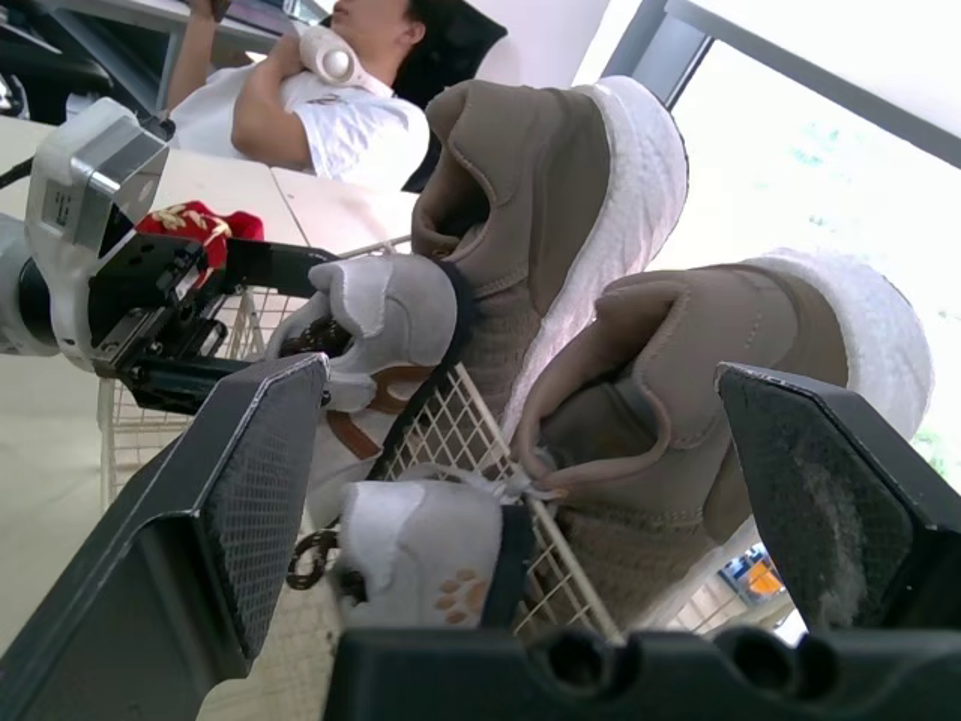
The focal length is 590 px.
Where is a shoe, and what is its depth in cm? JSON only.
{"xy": [778, 311], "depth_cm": 17.3}
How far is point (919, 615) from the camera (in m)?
0.06
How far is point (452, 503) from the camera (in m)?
0.19
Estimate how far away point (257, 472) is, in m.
0.07
